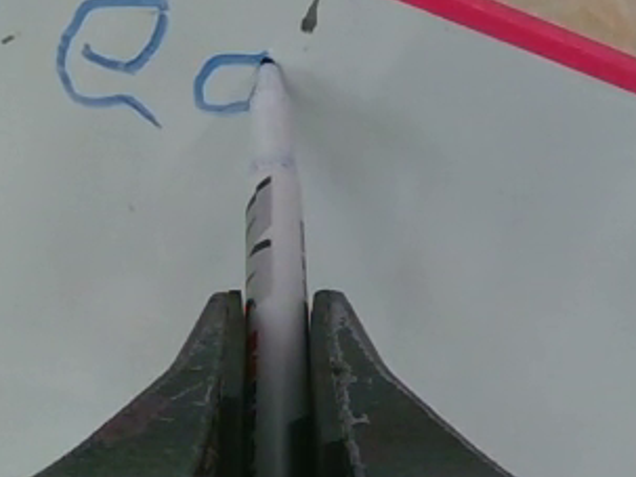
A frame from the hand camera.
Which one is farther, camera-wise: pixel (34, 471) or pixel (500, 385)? pixel (34, 471)
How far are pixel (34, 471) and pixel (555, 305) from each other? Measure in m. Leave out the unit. 0.163
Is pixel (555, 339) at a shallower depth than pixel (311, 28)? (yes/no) no
